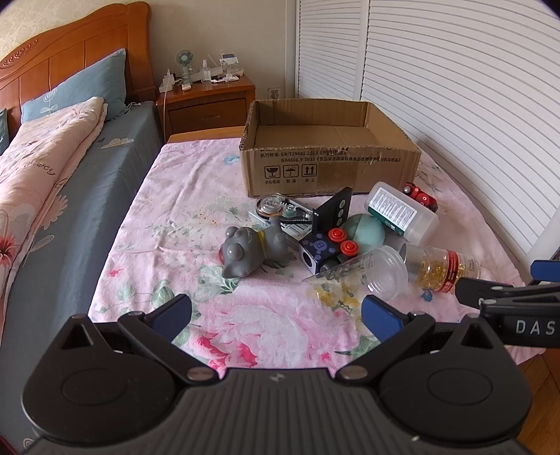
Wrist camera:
From the camera, how far is the red label at [451, 272]?
Answer: 8.6 inches
At what distance from the camera does the tape dispenser at [280, 207] appear?
Answer: 12.6 inches
Find the distance between the red label at [451, 272] and the wooden nightstand at [210, 102].
Answer: 46.6 inches
From this vantage point, how far off is the grey toy animal at [249, 250]?
Answer: 9.9 inches
Please report the distance between the lens and the white bottle at [403, 212].
Answer: 10.3 inches
what depth is the empty cardboard box at [329, 165] at
Answer: 13.0 inches
